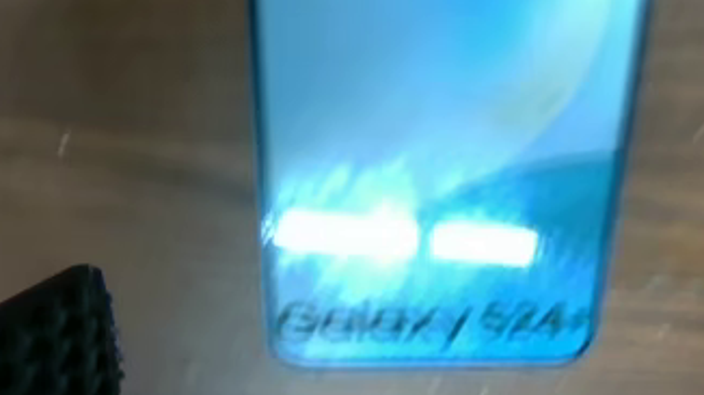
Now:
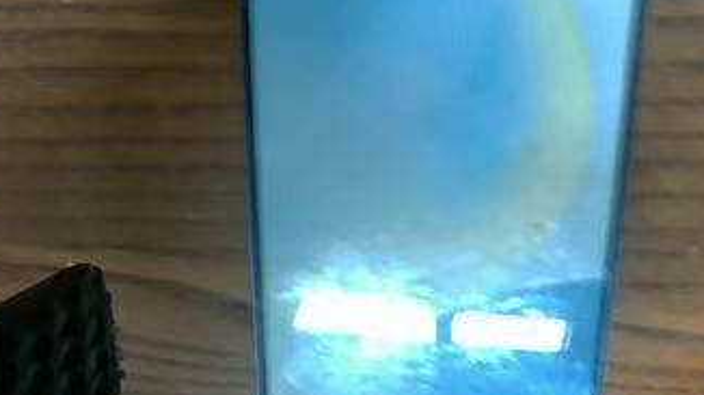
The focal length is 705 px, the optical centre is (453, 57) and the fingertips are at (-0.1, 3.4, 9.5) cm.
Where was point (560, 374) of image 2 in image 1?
[566, 255]
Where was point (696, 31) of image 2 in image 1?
out of view
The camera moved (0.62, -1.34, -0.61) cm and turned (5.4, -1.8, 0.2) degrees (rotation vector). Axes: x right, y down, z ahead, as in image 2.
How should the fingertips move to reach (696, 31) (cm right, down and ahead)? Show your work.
Match in image 1: out of view, so can't triangulate
Depth by eye ~ 14.3 cm
Right of the camera = (x - centre x) * depth / focal length = (696 - 453) * 14.3 / 705 = 4.9 cm
Down from the camera = (y - centre y) * depth / focal length = (31 - 57) * 14.3 / 705 = -0.5 cm
Offset = (right, down, depth) - fingertips = (4.9, -0.5, 14.3) - (-0.1, 3.4, 9.5) = (5.0, -3.9, 4.8) cm
Between the fingers? no
